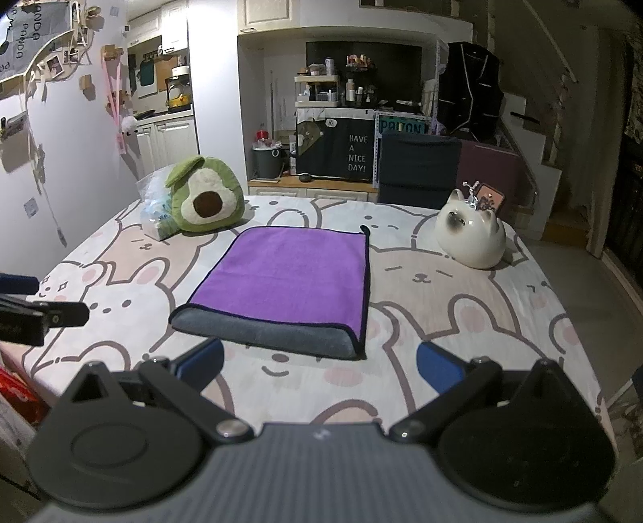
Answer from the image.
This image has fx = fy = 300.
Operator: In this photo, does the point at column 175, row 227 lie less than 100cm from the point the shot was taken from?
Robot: Yes.
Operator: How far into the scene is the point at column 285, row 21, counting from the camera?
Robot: 150.9cm.
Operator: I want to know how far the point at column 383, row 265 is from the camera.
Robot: 56.1cm.
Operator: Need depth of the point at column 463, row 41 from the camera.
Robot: 138.1cm.
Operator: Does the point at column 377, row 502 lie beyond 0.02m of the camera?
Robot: Yes.
